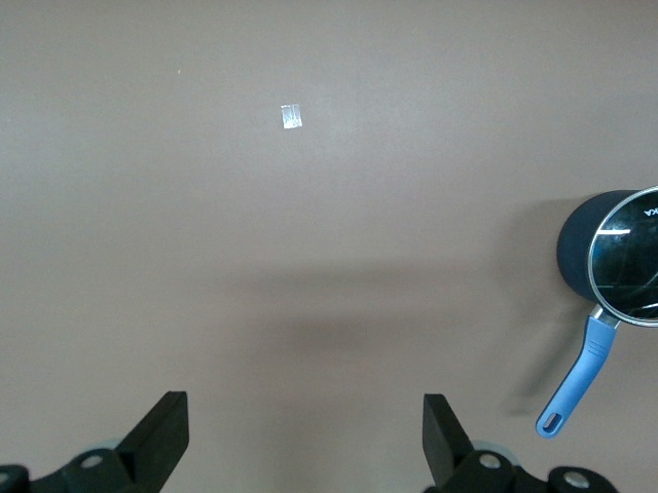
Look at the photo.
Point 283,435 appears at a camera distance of 619 millimetres.
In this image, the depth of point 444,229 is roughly 555 millimetres.
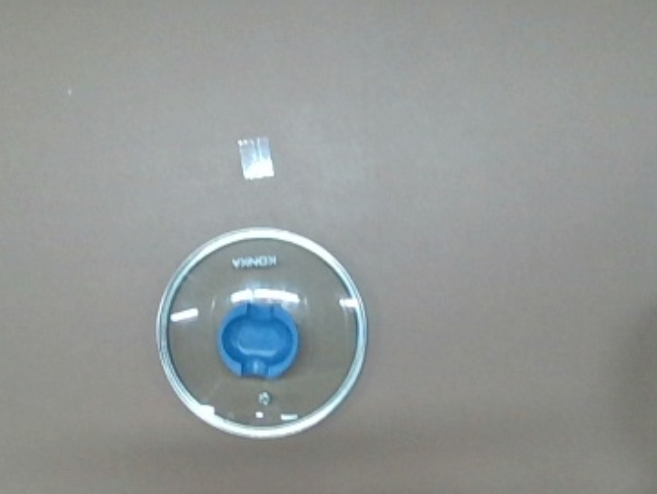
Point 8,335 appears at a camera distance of 568 millimetres.
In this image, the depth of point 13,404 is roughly 567 millimetres.
